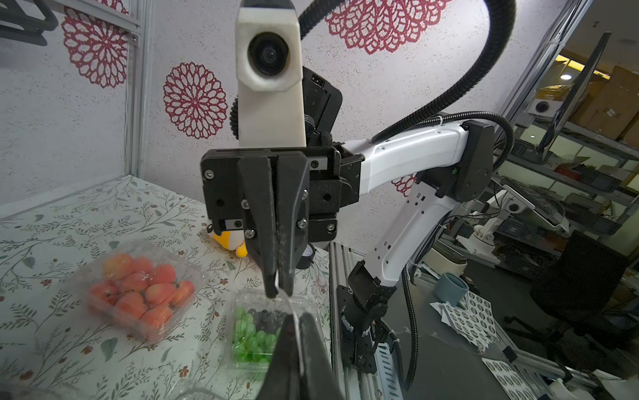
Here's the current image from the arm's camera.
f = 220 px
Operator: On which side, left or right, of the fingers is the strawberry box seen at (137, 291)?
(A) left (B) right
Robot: A
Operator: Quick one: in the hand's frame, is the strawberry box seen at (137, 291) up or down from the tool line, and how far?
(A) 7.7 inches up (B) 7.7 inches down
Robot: B
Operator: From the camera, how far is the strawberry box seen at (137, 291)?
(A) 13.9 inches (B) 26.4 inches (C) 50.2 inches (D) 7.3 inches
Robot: A
